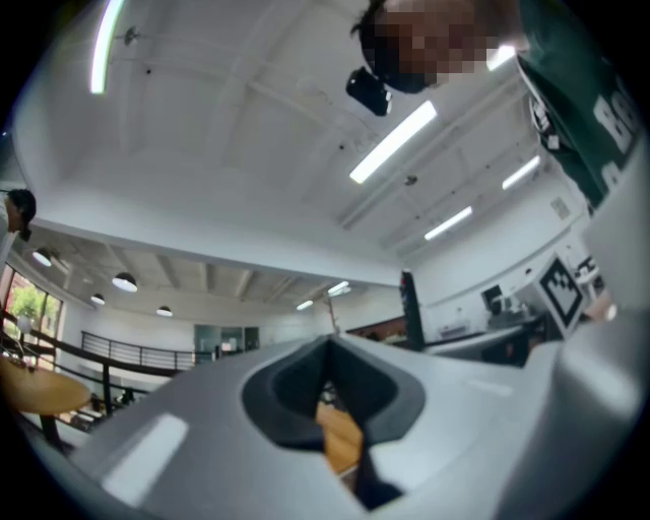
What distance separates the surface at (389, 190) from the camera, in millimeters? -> From where the picture was taken, the surface at (389, 190) is about 2814 millimeters away.
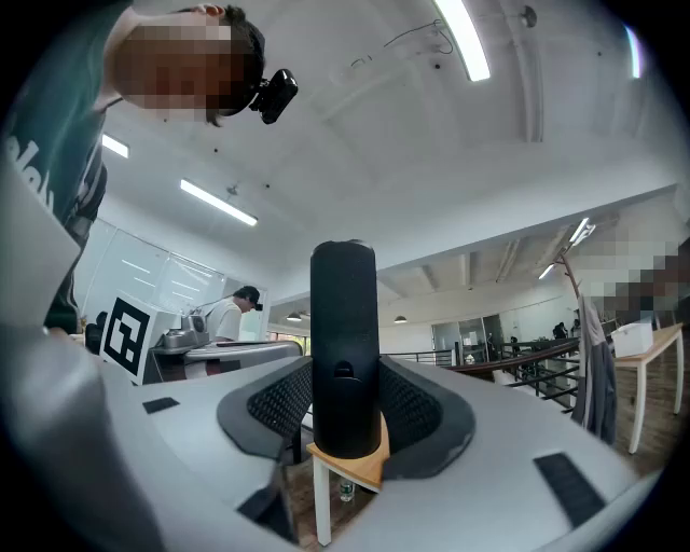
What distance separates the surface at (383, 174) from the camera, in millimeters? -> From where the picture was taken, the surface at (383, 174) is about 2496 millimeters away.
